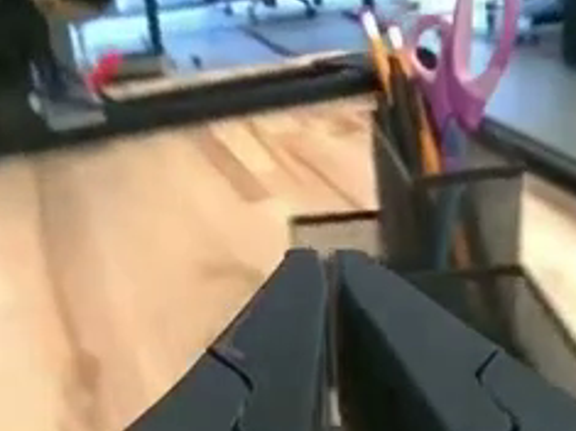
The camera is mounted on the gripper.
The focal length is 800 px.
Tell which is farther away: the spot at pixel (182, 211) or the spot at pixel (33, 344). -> The spot at pixel (182, 211).
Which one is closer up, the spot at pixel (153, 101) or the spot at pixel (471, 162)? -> The spot at pixel (471, 162).
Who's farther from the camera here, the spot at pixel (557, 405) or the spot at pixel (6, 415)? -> The spot at pixel (6, 415).
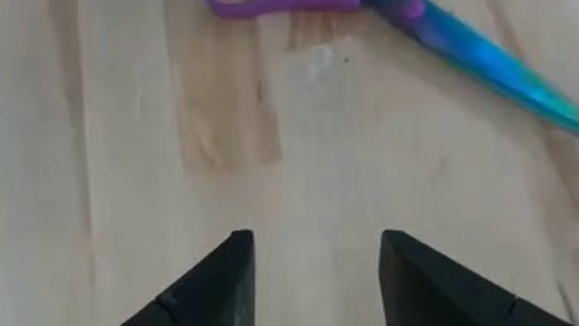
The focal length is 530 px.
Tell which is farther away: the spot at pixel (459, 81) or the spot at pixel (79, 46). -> The spot at pixel (79, 46).
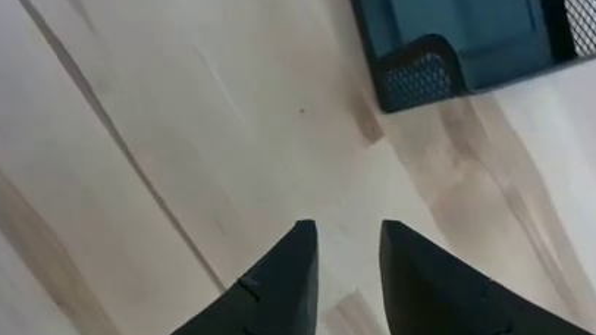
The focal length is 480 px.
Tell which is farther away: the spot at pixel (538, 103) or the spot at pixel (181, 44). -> The spot at pixel (538, 103).
